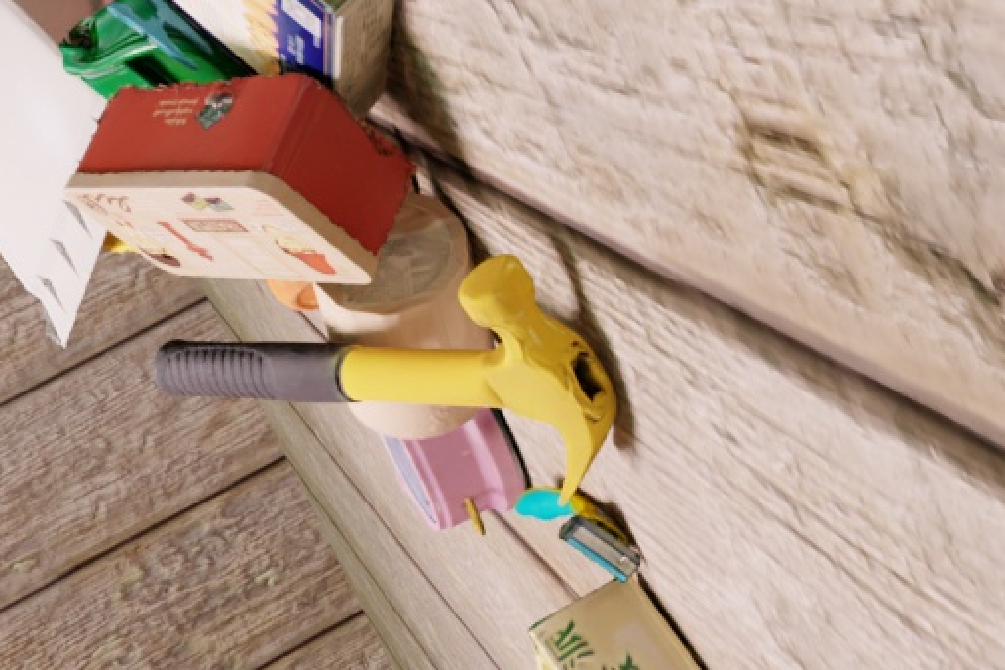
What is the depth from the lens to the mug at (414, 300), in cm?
93.0
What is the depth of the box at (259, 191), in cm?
87.8
